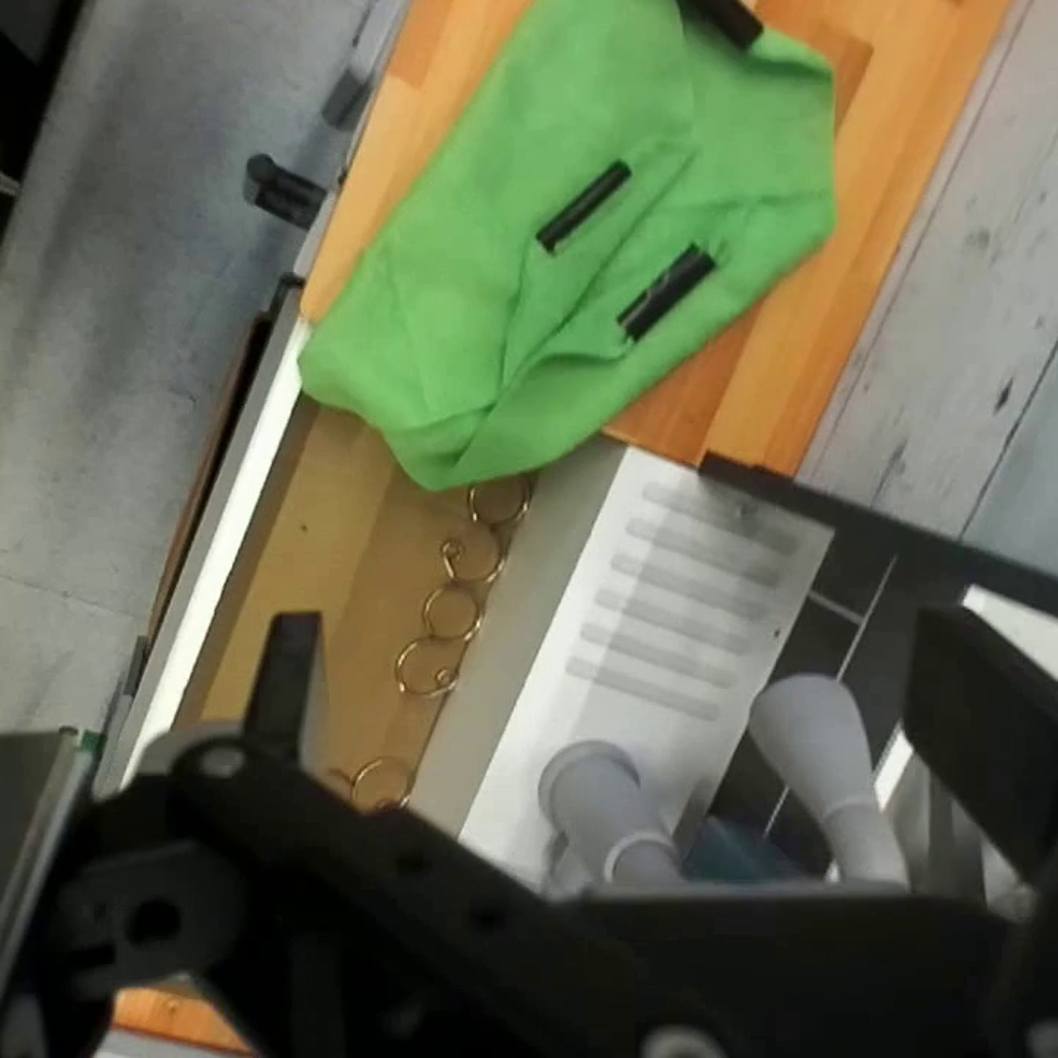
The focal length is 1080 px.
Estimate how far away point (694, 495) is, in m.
0.514
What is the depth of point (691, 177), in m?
0.442
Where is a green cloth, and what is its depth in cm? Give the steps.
Location: (469, 350)
Endpoints: (442, 148), (715, 334)
Apparent span = √((715 - 442)² + (334 - 148)²) = 330 px
Physical span ≈ 13.7 cm
Distance = focal length × physical span / apparent span = 1080 × 13.7 / 330 = 44.8 cm
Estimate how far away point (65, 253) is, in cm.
98.8
